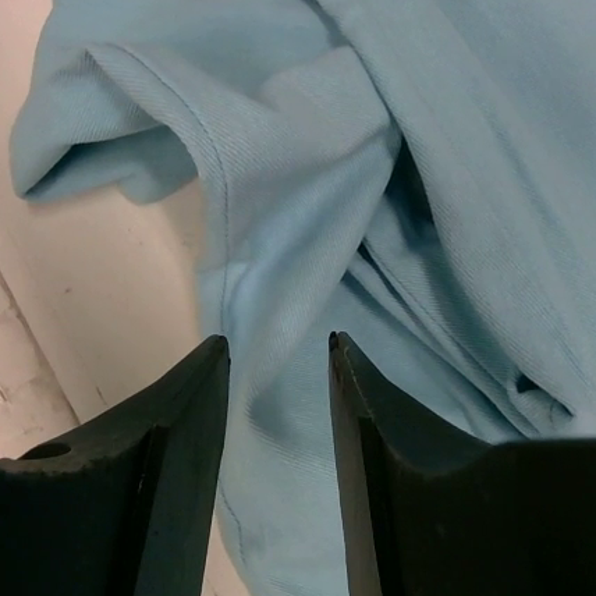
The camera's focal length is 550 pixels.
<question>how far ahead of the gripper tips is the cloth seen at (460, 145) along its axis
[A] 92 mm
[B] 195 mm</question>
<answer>[A]</answer>
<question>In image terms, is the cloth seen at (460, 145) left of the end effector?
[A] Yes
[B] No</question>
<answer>[B]</answer>
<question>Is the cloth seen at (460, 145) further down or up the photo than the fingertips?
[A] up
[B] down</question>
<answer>[A]</answer>
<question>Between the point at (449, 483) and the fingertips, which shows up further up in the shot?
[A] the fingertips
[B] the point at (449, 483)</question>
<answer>[A]</answer>
